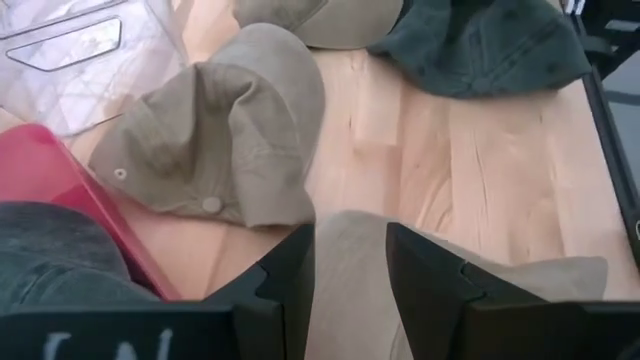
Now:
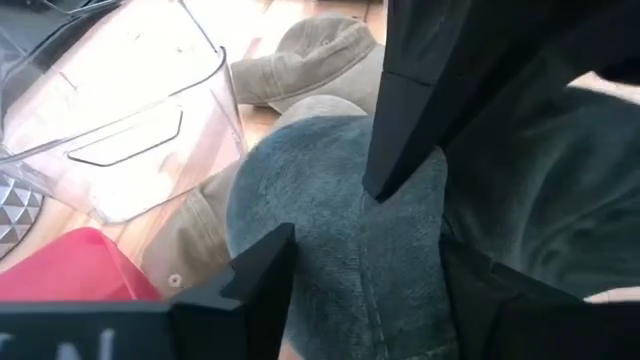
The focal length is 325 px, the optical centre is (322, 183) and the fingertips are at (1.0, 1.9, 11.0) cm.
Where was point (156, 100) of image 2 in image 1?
[93, 6]
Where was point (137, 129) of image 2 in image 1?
[77, 36]
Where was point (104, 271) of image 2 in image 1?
[58, 174]
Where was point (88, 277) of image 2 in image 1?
[41, 179]
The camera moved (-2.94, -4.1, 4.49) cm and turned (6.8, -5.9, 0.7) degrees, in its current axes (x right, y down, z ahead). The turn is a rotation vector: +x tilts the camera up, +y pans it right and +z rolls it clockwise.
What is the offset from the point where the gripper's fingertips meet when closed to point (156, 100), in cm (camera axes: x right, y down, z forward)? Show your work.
Match in image 1: (93, 6)
Lens distortion: small
Corrected for the turn = (93, 6) rotated by (-6.8, 5.9, -0.7) degrees = (148, 64)
Shift in y = 64 − 100 = -36 px
Pixels from centre = 64 − 183 = -119 px
Depth = (focal length × move down − pixels from centre × move ahead) / shift = (325 × (-4.1) − (-119) × 4.49) / (-36) = (-1332.5 − (-534.31)) / (-36) = -798.19 / (-36) = 22.2 cm
Right of the camera = (x − centre x) × depth / focal length = (156 − 322) × 22.2 / 325 = -11.3 cm
Down from the camera = (y − centre y) × depth / focal length = (100 − 183) × 22.2 / 325 = -5.7 cm
From the fingertips = (right, down, depth) − fingertips = (-11.3, -5.7, 22.2) − (1.0, 1.9, 11.0) = (-12.3, -7.6, 11.2) cm
Would closing now pinch that exact spot? no
